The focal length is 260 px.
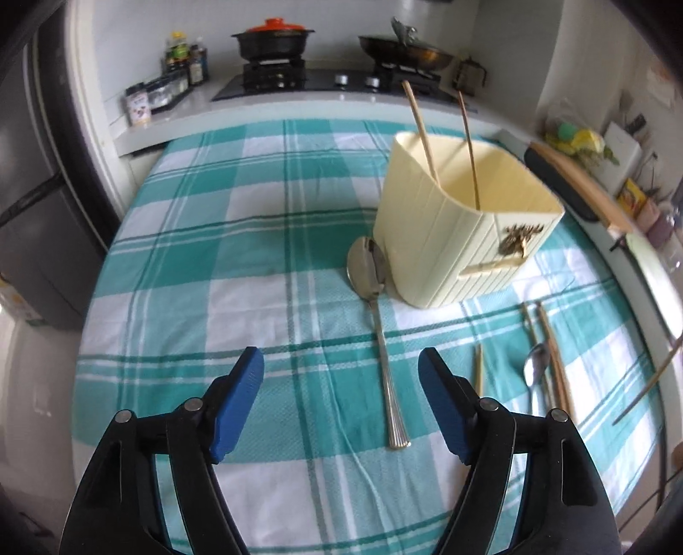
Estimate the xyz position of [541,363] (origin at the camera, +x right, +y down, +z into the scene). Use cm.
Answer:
(20.7, 8.3, 20.3)

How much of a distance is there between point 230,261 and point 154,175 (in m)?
0.304

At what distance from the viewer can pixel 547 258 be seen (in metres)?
0.320

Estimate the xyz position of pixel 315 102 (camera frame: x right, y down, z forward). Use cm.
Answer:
(-5.1, -38.6, 47.0)

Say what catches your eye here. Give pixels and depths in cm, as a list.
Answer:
- cream holder [465,231]: 16.6 cm
- teal checked cloth [256,239]: 28.7 cm
- small spoon [535,369]: 20.4 cm
- large spoon [375,299]: 25.2 cm

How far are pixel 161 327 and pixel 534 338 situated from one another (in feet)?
1.302

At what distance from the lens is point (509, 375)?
0.697 ft

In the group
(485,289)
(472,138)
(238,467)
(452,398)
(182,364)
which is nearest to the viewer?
(452,398)

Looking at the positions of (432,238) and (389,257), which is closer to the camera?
(432,238)

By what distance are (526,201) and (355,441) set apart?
292 millimetres

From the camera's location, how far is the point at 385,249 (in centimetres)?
27.5

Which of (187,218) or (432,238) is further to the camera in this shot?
(187,218)

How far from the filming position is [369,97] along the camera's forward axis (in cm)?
51.2

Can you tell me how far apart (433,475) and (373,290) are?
0.174 metres

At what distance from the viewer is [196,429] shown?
0.059 m

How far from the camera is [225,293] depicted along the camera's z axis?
0.244 m

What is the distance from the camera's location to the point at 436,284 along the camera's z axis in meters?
0.219

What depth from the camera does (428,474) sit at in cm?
16.0
